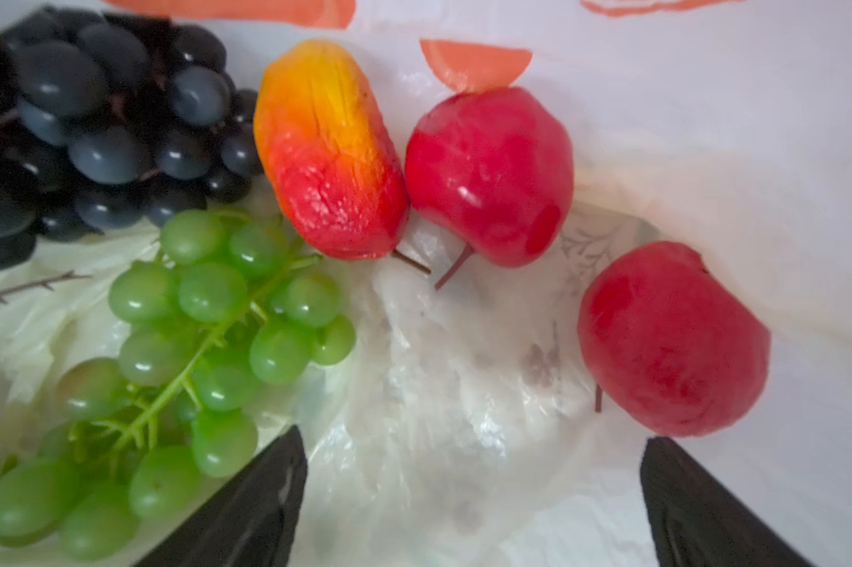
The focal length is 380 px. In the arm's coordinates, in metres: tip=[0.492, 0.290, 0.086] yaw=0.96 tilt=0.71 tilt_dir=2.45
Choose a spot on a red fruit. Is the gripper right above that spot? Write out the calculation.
Red fruit: pixel (676, 346)
Going straight down, the gripper lands at: (466, 416)
Error right in the picture ≈ 0.064 m
Error up in the picture ≈ 0.027 m
Picture right, in the arm's axes = (cos(yaw), sin(yaw)) = (cos(0.96), sin(0.96)) = (0.574, 0.819)
Picture up, in the arm's axes = (-sin(yaw), cos(yaw)) = (-0.819, 0.574)
Move = error right × picture right + error up × picture up = 0.064 × (0.574, 0.819) + 0.027 × (-0.819, 0.574) = (0.015, 0.068) m
Target = tip + move = (0.492, 0.290) + (0.015, 0.068) = (0.507, 0.358) m
Distance to move = √(0.015² + 0.068²) = 0.070 m
Lined up (within 0.02 m)? 0.070 ≥ 0.02, so no
